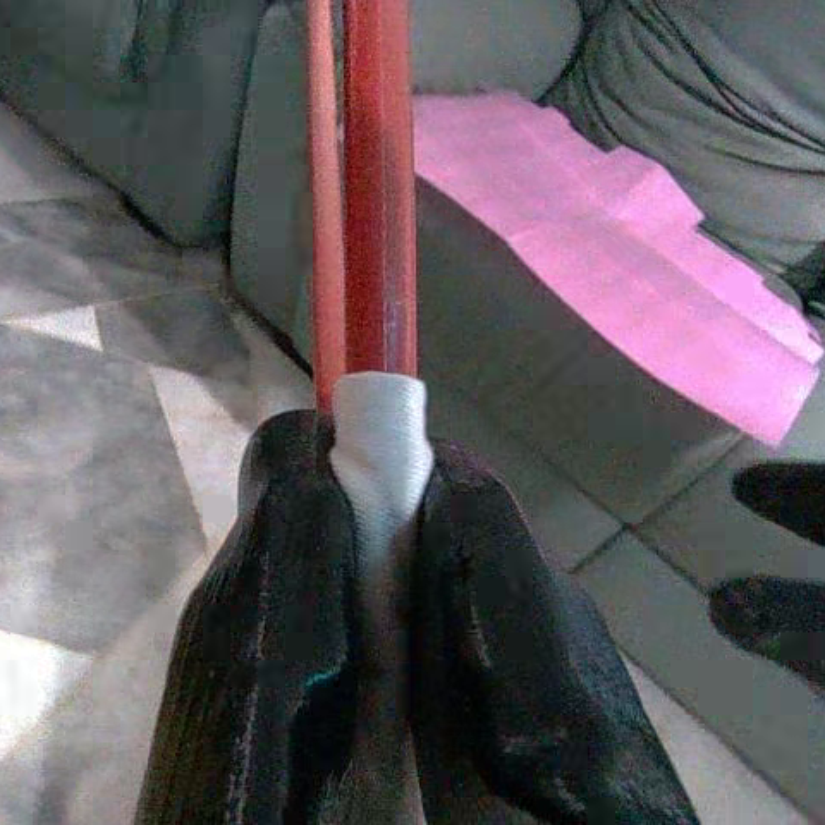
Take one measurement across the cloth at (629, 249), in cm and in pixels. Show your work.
Physical span: about 54.8 cm
Opposite edges: (457, 98), (803, 402)
Span in the image = sqrt((803 - 457)^2 + (402 - 98)^2) = 461 px
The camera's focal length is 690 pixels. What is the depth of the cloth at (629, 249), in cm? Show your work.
Distance from the camera = focal length * physical span / span in the image = 690 * 54.8 / 461 = 82.0 cm
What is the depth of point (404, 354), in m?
0.09
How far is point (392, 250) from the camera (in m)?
0.09
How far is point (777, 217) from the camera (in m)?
0.99
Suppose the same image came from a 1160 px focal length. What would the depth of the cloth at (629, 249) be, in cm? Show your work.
Distance from the camera = focal length * physical span / span in the image = 1160 * 54.8 / 461 = 137.9 cm
